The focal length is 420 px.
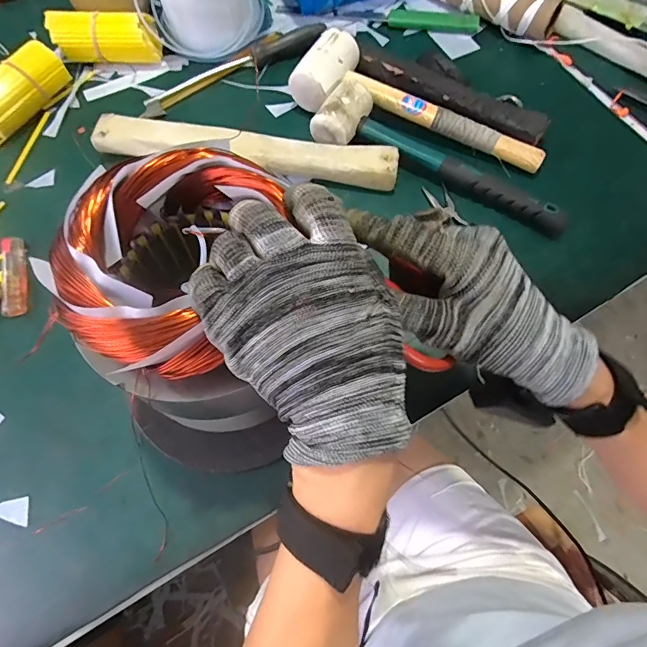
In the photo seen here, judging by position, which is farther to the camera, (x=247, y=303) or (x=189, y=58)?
(x=189, y=58)

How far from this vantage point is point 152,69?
0.532 metres

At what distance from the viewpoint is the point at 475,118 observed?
1.543 feet

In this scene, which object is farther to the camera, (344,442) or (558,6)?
(558,6)

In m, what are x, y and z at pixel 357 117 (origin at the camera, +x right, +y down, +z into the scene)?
(0.037, -0.227, 0.457)

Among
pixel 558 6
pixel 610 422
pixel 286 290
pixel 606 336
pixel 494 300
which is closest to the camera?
pixel 286 290

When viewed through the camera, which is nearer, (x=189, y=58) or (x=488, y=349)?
(x=488, y=349)

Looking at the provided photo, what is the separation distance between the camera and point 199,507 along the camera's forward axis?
0.352 meters

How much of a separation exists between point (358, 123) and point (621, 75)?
1.103 feet

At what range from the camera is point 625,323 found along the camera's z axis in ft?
3.805

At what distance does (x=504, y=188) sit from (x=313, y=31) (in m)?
0.327

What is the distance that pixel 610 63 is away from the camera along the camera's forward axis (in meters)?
0.509

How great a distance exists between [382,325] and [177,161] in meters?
0.158

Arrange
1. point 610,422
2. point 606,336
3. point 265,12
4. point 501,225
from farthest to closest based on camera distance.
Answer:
point 606,336 → point 265,12 → point 501,225 → point 610,422

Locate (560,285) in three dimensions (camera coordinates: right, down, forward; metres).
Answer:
(0.246, -0.040, 0.432)

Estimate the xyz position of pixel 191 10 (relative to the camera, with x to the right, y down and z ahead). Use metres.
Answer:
(-0.161, -0.382, 0.507)

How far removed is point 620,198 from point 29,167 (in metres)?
0.665

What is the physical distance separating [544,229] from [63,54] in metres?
0.608

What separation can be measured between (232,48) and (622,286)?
54.7 centimetres

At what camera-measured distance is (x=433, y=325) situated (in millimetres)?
241

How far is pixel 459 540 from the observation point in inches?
18.63

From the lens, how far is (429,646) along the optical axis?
12.83 inches

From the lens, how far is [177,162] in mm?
247
